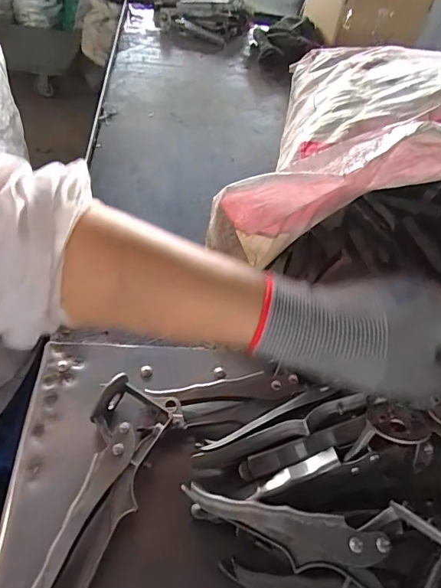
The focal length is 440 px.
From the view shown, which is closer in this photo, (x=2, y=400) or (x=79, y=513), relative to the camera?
(x=79, y=513)

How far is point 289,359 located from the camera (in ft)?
0.831

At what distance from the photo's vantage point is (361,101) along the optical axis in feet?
1.674

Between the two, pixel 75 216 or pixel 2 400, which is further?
pixel 2 400

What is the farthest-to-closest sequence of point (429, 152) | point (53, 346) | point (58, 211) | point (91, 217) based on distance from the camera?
point (53, 346), point (429, 152), point (91, 217), point (58, 211)

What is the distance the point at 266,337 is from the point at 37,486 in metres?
0.220

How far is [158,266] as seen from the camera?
254 millimetres

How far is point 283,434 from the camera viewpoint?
1.152 ft

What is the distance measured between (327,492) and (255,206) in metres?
0.221

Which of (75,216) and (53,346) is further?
(53,346)

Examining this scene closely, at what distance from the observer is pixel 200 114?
80.6 cm

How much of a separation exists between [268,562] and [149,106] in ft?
2.427

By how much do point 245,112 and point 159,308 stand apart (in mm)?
688

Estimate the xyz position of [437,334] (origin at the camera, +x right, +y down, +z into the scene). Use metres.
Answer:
(0.121, 0.022, 0.247)

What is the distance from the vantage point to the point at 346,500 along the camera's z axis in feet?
1.107

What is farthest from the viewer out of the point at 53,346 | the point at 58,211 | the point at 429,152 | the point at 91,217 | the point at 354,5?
the point at 354,5

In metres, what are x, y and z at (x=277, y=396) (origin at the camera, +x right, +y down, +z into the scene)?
(0.050, 0.089, 0.395)

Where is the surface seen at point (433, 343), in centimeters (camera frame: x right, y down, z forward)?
(11.9, 2.7, 24.7)

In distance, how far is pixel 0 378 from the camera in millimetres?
1031

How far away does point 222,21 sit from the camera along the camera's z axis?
44.08 inches

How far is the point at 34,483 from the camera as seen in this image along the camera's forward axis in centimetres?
34.1

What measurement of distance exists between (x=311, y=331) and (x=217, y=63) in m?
0.923

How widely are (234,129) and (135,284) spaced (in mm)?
624
